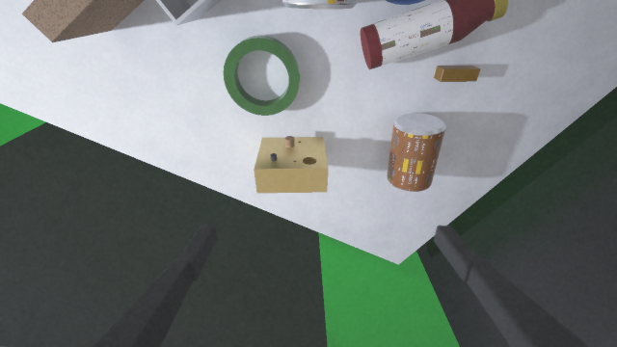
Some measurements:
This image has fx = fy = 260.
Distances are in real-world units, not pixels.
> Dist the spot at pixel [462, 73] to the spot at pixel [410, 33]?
11.5 cm
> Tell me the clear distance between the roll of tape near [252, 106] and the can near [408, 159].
15.5 cm
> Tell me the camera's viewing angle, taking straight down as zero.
34 deg
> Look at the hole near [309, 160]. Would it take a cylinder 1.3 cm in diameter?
yes
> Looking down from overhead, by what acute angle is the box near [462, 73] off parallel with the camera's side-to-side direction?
0 deg
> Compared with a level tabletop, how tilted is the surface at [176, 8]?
90 deg
